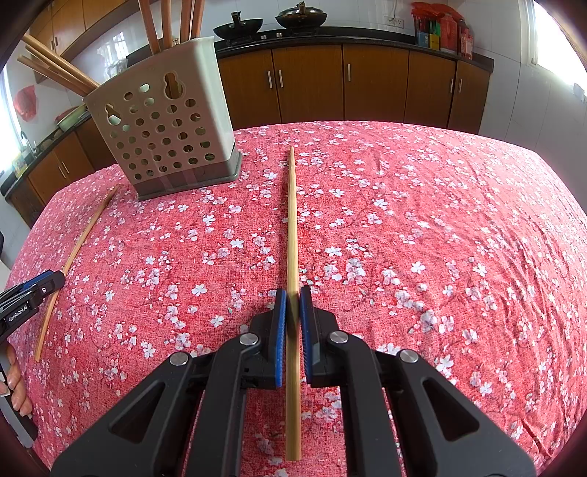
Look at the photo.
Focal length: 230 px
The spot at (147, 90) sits 5.0 in from the camera.
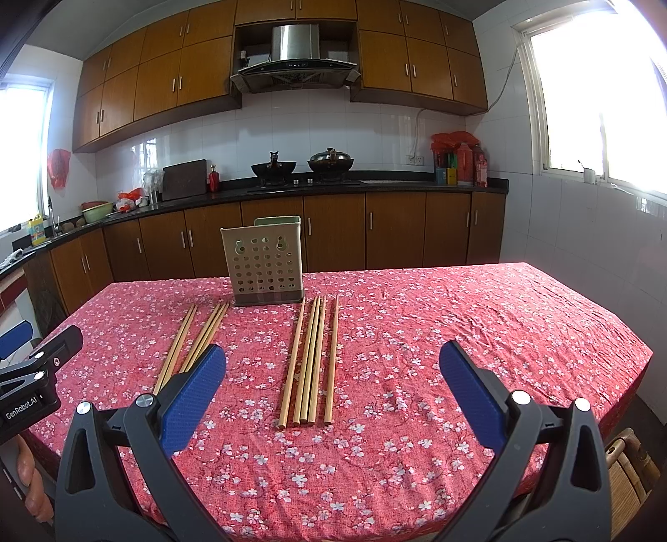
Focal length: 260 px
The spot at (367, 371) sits 11.2 in from the camera.
